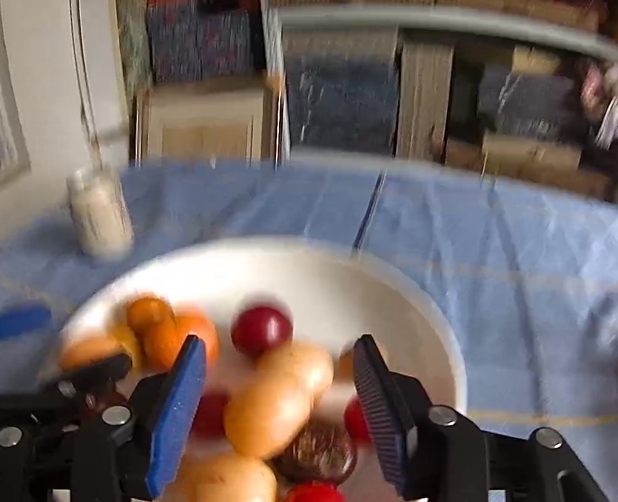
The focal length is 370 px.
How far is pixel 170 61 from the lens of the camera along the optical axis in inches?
54.11

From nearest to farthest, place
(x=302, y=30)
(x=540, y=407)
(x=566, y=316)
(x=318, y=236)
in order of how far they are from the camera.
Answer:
(x=540, y=407) < (x=566, y=316) < (x=318, y=236) < (x=302, y=30)

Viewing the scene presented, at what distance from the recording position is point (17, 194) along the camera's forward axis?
0.983 m

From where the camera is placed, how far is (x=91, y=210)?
0.336 meters

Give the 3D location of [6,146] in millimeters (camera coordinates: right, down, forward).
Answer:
(-1100, -392, 991)

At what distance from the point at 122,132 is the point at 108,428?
1.628 metres

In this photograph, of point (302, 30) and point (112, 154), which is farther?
point (112, 154)

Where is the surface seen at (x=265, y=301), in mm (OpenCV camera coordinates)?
(-28, 32, 234)

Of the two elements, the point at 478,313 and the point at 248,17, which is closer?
the point at 478,313

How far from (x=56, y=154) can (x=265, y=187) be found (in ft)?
3.655

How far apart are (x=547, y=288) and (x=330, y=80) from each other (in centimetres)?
108.6

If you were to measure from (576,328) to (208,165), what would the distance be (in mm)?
580

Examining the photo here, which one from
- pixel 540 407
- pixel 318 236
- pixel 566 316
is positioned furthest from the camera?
pixel 318 236

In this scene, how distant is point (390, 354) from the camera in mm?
235

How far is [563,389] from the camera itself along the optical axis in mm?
205

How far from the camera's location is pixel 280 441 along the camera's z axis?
15.0 centimetres

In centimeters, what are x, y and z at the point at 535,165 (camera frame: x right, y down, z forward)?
(73.8, -27.2, 102.0)

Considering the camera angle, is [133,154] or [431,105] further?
[133,154]

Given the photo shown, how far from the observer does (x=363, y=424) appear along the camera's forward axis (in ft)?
0.558

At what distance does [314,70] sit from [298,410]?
124.0 centimetres

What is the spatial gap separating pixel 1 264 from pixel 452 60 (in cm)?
125.4

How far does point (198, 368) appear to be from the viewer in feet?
0.342

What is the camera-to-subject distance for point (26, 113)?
3.179ft
